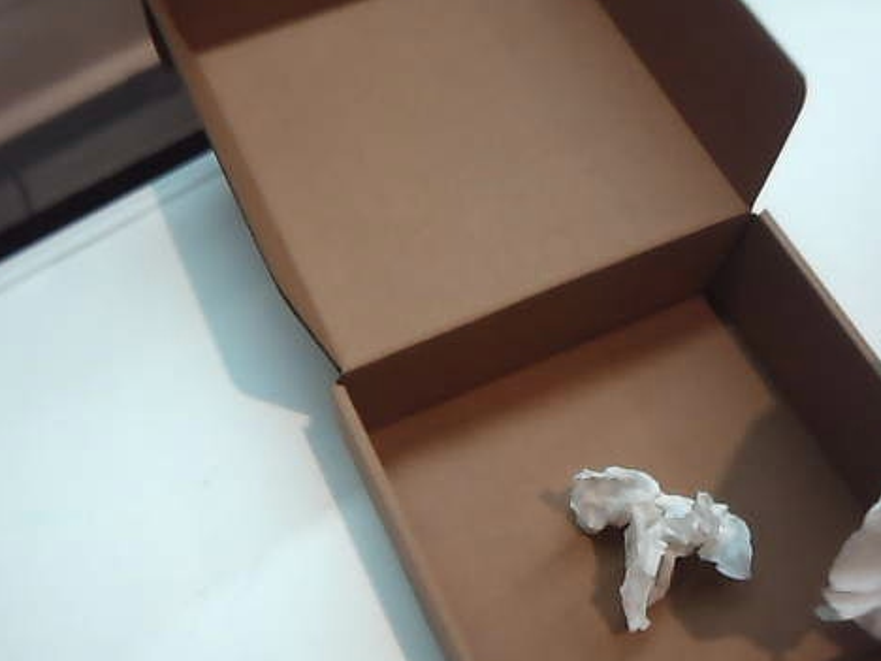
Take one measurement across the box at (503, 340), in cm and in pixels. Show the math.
Actual span ~ 20.4 cm
Endpoints: (342, 415), (770, 219)
Span in pixels = sqrt((770 - 342)**2 + (415 - 219)**2) = 471 px
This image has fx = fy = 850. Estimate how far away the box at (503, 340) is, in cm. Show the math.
Depth = focal length * actual span / span in pixels = 850 * 20.4 / 471 = 36.8 cm
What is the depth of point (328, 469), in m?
0.391
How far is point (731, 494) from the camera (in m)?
0.386
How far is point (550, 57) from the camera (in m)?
0.403
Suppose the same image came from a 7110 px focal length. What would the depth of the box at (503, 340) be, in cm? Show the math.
Depth = focal length * actual span / span in pixels = 7110 * 20.4 / 471 = 307.9 cm
